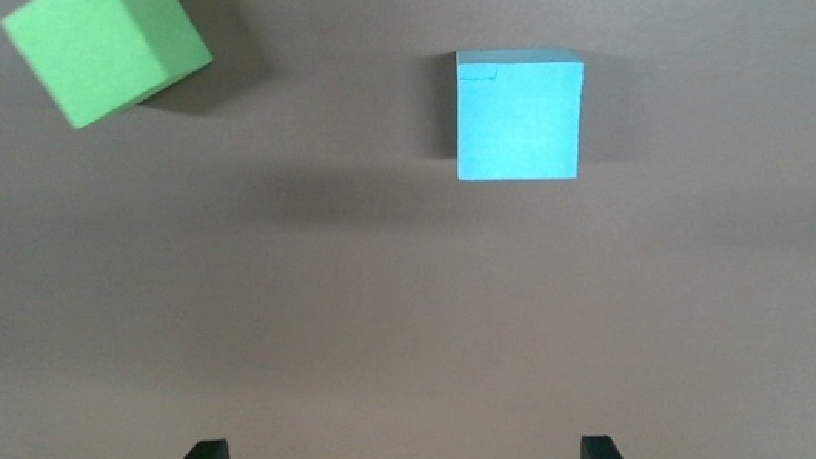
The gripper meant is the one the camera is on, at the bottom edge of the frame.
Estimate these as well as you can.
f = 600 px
**Question:** How far left/right must the TCP travel to sit in line with the blue block? Report lengths in cm. Use signs: + is right.
**Answer:** 4.6

**Question:** Along the gripper's axis, how far is the blue block ahead of the jaws? Report lengths in cm.
**Answer:** 14.5

**Question:** Give the vertical distance between the gripper's pointing direction and the blue block in the hand-mounted camera view. Report lengths in cm. Positive means up.
**Answer:** 11.0

